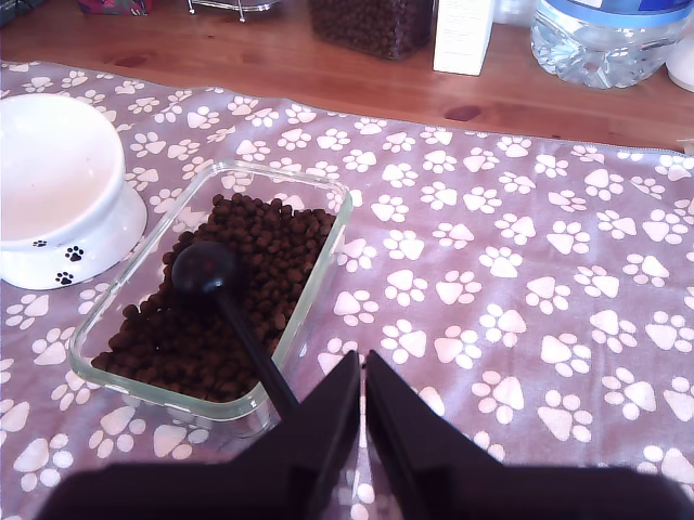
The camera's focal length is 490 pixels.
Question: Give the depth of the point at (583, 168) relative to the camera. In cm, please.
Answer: About 44.8 cm

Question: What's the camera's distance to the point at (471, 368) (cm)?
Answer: About 32.2 cm

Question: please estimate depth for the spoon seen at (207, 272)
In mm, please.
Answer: About 304 mm

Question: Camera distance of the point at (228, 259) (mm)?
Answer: About 311 mm

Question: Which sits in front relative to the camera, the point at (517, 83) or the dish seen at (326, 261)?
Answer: The dish seen at (326, 261)

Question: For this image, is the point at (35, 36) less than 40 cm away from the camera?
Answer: No

